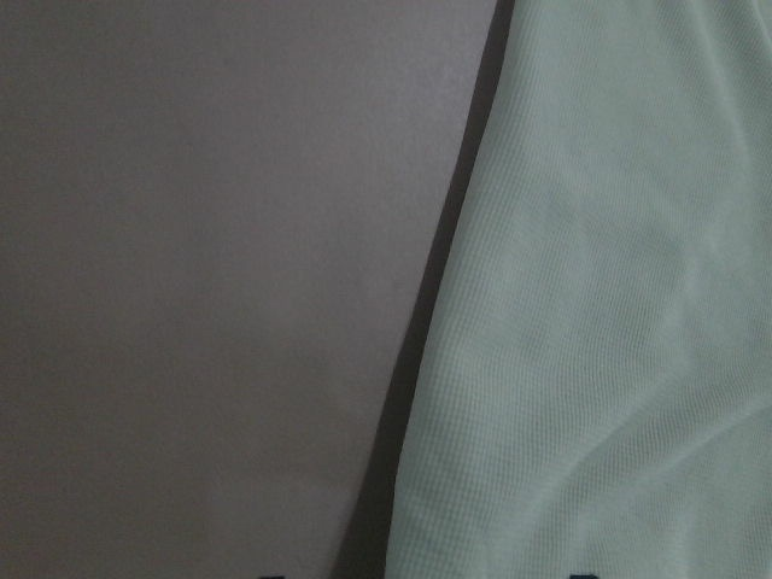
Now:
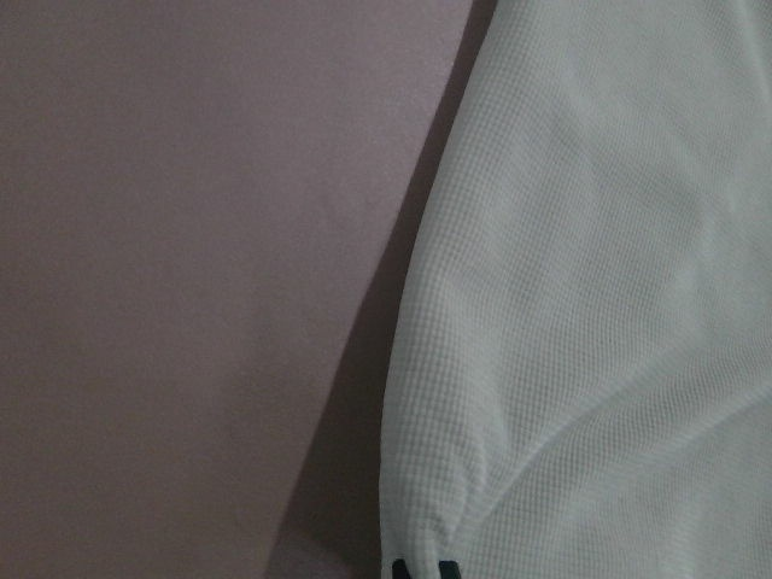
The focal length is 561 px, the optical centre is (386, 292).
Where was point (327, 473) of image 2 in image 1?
[378, 515]
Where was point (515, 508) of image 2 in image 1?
[533, 532]
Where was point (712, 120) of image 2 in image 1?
[691, 171]
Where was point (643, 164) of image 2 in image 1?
[630, 222]
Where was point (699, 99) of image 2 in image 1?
[678, 154]
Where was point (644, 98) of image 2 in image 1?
[628, 162]
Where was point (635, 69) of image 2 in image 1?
[619, 137]
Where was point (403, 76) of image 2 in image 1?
[419, 176]
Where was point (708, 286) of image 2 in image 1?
[694, 321]
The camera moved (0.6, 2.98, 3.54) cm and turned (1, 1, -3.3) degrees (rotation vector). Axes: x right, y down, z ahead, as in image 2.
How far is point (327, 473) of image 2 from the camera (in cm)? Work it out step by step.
Same point in image 1: (378, 515)
Lens distortion: small
Without the rotation = (378, 515) rotated by (-1, -1, 3.3) degrees = (355, 525)
Shift in y = 525 - 473 = 52 px
Pixels from centre = 525 - 292 = 233 px
Depth = (focal length * move down - pixels from centre * move ahead) / shift = (561 * 2.98 - 233 * 3.54) / 52 = (1671.78 - 824.82) / 52 = 846.96 / 52 = 16.3 cm
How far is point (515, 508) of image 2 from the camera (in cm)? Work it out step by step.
Same point in image 1: (533, 532)
Lens distortion: small
Without the rotation = (533, 532) rotated by (-1, -1, 3.3) degrees = (509, 550)
Shift in y = 550 - 508 = 42 px
Pixels from centre = 550 - 292 = 258 px
Depth = (focal length * move down - pixels from centre * move ahead) / shift = (561 * 2.98 - 258 * 3.54) / 42 = (1671.78 - 913.32) / 42 = 758.46 / 42 = 18.1 cm
